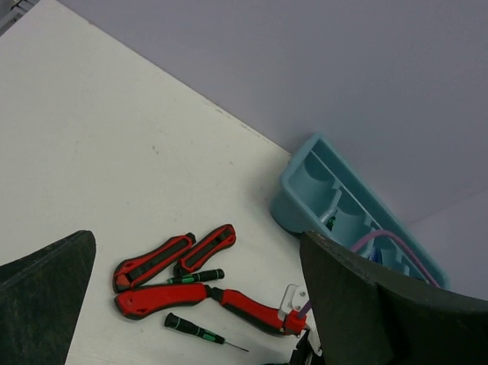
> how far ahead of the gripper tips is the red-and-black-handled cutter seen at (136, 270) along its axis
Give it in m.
0.134m
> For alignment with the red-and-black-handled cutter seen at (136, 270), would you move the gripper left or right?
left
